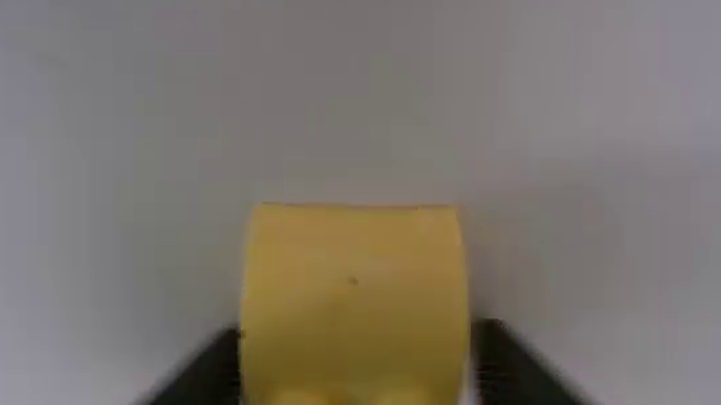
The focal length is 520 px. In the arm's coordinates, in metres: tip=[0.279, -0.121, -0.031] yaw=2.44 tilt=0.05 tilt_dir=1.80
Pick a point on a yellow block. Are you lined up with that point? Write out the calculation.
Yellow block: at (356, 301)
Where the gripper would land: (361, 353)
Gap right in the picture ≈ -0.001 m
Gap up in the picture ≈ 0.025 m
Picture right, in the arm's axes = (cos(yaw), sin(yaw)) = (cos(2.44), sin(2.44)) = (-0.764, 0.645)
Picture up, in the arm's axes = (-sin(yaw), cos(yaw)) = (-0.645, -0.764)
Move = gap right × picture right + gap up × picture up = -0.001 × (-0.764, 0.645) + 0.025 × (-0.645, -0.764) = (-0.015, -0.020) m
Goal = tip + move = (0.279, -0.121) + (-0.015, -0.020) = (0.264, -0.141) m
Distance to move = √((-0.015)² + (-0.020)²) = 0.025 m
Lined up (within 0.02 m)? 0.025 ≥ 0.02, so no
